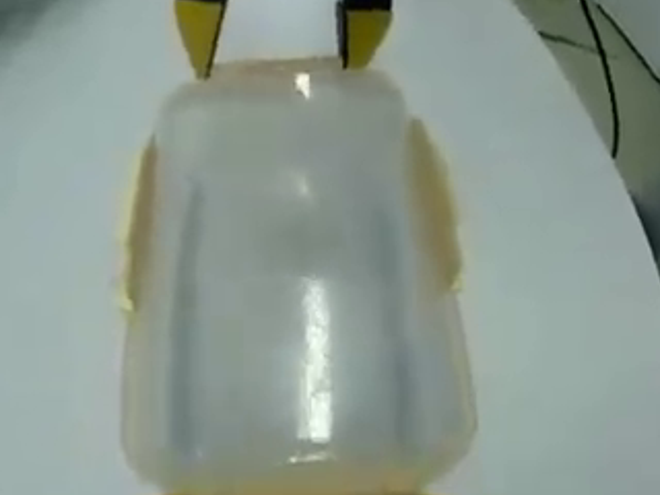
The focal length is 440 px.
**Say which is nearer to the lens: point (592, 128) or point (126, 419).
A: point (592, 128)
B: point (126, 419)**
B

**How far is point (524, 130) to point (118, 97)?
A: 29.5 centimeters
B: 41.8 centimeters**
A

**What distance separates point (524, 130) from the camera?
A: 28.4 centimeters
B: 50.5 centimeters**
A

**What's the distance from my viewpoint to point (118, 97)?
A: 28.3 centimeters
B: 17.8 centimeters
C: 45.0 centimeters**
A

